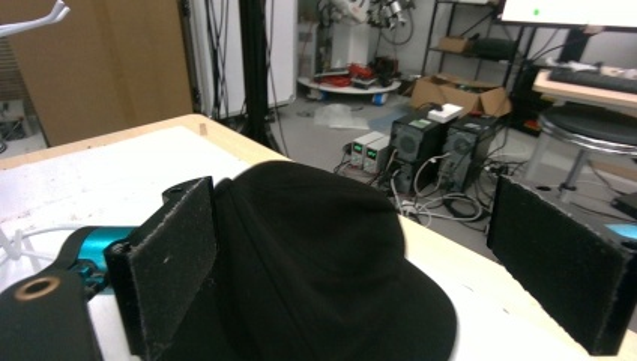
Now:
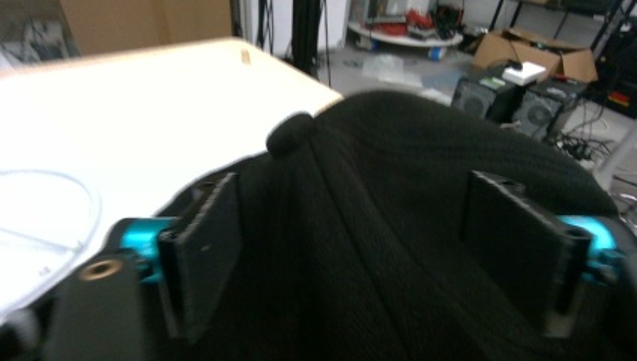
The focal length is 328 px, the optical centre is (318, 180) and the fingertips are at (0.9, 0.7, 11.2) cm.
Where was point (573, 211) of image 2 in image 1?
[365, 211]
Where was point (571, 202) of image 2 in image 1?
[366, 207]
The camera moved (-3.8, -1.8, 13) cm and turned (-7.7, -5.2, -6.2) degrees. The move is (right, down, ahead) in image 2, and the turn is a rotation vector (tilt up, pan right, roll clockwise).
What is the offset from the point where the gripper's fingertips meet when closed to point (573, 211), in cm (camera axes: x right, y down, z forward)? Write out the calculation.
In image 1: (365, 211)
Lens distortion: small
Corrected for the turn = (365, 211) rotated by (7.7, 5.2, 6.2) degrees = (394, 174)
Shift in x = 394 - 573 = -179 px
Pixels from centre = 394 - 318 = 76 px
Depth = (focal length · move right - pixels from centre · move ahead) / shift = (328 · (-3.8) - 76 · 13) / (-179) = (-1246.4 - 988) / (-179) = -2234.4 / (-179) = 12.5 cm
Right of the camera = (x - centre x) · depth / focal length = (573 - 318) · 12.5 / 328 = 9.7 cm
Down from the camera = (y - centre y) · depth / focal length = (211 - 180) · 12.5 / 328 = 1.2 cm
From the fingertips = (right, down, depth) - fingertips = (9.7, 1.2, 12.5) - (0.9, 0.7, 11.2) = (8.8, 0.5, 1.3) cm
Between the fingers? no
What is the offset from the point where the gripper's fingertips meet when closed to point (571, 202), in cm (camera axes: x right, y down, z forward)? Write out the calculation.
In image 1: (366, 207)
Lens distortion: small
Corrected for the turn = (366, 207) rotated by (7.7, 5.2, 6.2) degrees = (396, 170)
Shift in x = 396 - 571 = -175 px
Pixels from centre = 396 - 318 = 78 px
Depth = (focal length · move right - pixels from centre · move ahead) / shift = (328 · (-3.8) - 78 · 13) / (-175) = (-1246.4 - 1014) / (-175) = -2260.4 / (-175) = 12.9 cm
Right of the camera ≈ 10.1 cm
Down from the camera ≈ 0.9 cm
From the fingertips = (right, down, depth) - fingertips = (10.1, 0.9, 12.9) - (0.9, 0.7, 11.2) = (9.2, 0.2, 1.7) cm
Between the fingers? no
